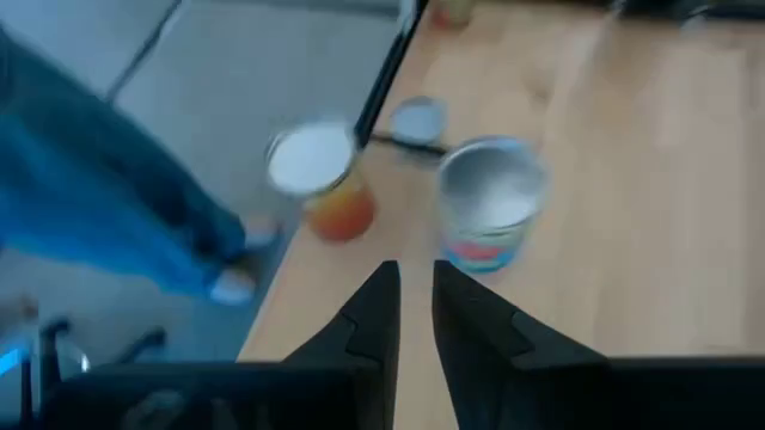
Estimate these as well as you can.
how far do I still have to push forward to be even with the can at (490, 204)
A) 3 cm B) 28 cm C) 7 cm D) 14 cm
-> D)
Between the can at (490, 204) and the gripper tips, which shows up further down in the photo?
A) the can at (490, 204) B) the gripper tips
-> B)
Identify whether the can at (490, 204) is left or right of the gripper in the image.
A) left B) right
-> B)
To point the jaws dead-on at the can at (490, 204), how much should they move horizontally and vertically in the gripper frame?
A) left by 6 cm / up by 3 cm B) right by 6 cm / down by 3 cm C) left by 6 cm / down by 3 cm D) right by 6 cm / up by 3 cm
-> B)
